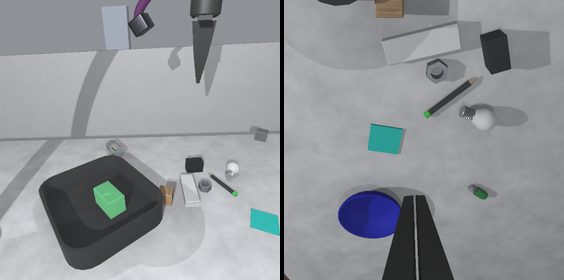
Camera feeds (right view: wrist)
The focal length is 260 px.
From the camera, how far is the plug? A rough figure will do. Answer: Depth: 449 mm.
The distance from the gripper fingertips to the tile located at <384, 138> is what? A rough figure will do. Answer: Around 290 mm, I'd say.
Is the plug left or right of the robot hand? Answer: That's right.
If the gripper were to line up with the cube located at <388, 0>, would it shift left or right? Answer: From what I can see, left.
In this wrist-cam shot, is the block located at <422, 43> right of the fingers? Answer yes or no. Answer: yes
